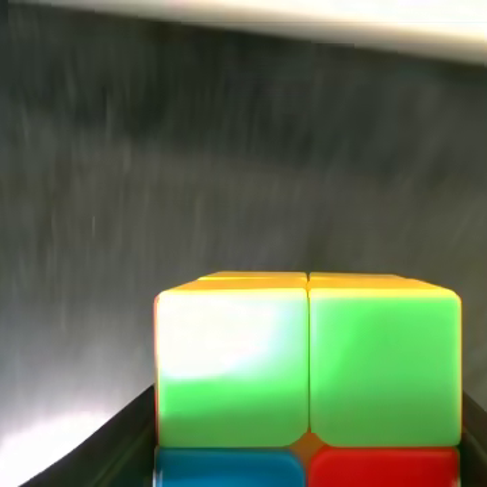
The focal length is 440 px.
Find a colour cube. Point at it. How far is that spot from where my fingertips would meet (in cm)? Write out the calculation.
Where the fingertips would meet: at (310, 384), depth ≈ 9.9 cm
Colour cube: at (309, 360), depth ≈ 7.1 cm
Ahead = object depth - fingertip depth = 7.1 - 9.9 = -2.8 cm
Right of the fingertips ≈ 0.0 cm
Down from the fingertips ≈ -1.3 cm
Straight-line distance = √(ahead² + right² + down²) = √((-2.8)² + 0.0² + (-1.3)²) = 3.1 cm
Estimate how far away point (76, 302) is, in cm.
18.6
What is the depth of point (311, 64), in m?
0.22
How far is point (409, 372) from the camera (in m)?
0.07
